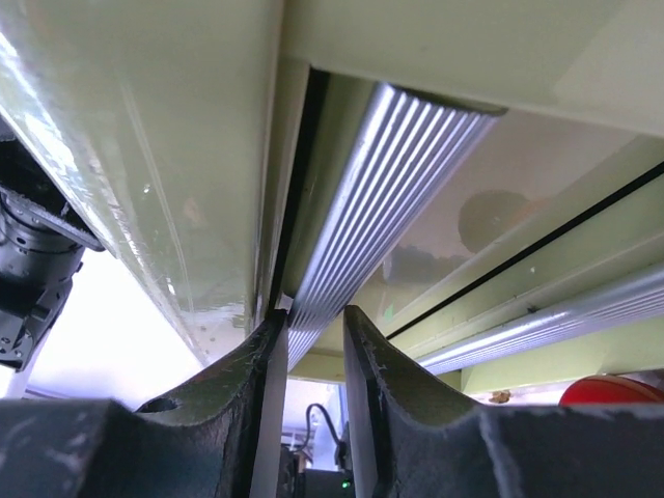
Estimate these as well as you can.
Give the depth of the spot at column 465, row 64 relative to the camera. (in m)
0.044 metres
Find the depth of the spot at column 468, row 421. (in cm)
3.9 centimetres
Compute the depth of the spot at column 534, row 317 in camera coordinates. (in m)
0.128 metres
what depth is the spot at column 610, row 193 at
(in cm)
9.4 centimetres
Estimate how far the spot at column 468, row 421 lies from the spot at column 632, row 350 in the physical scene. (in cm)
15.9 centimetres
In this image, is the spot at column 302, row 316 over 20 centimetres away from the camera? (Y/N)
N
